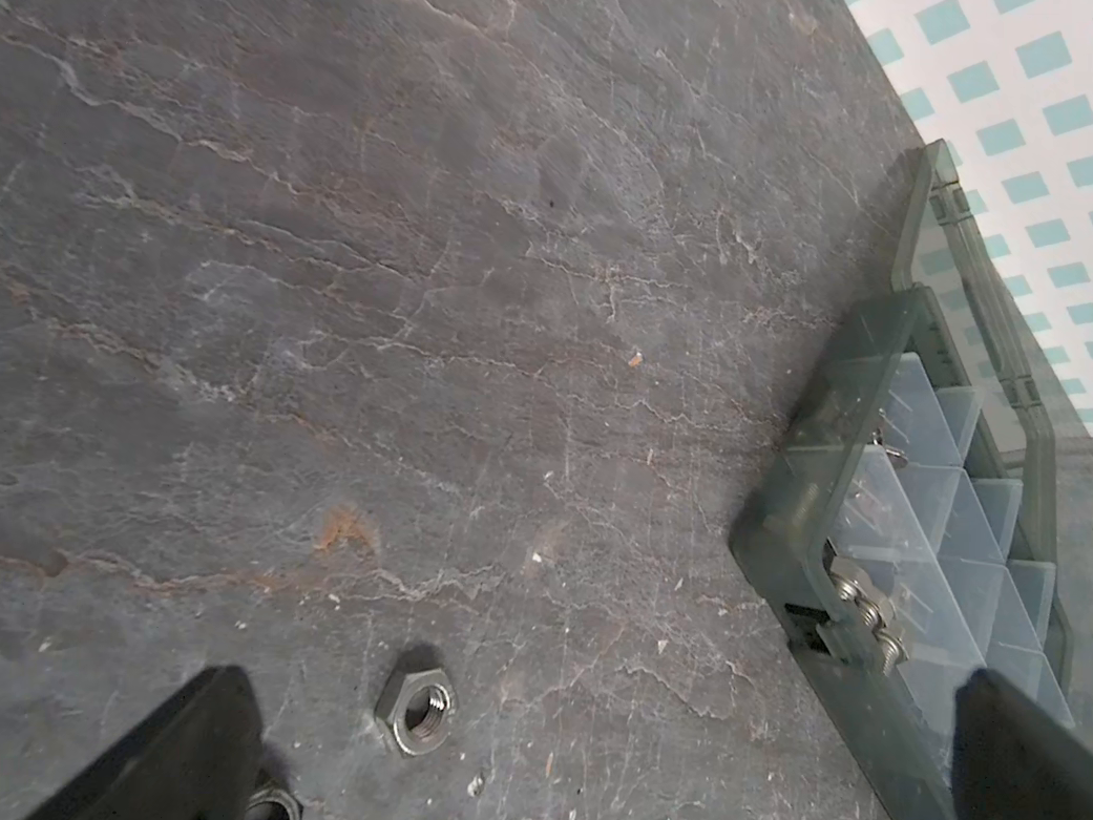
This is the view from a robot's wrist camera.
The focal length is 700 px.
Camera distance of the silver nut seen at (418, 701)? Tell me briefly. 8.6 inches.
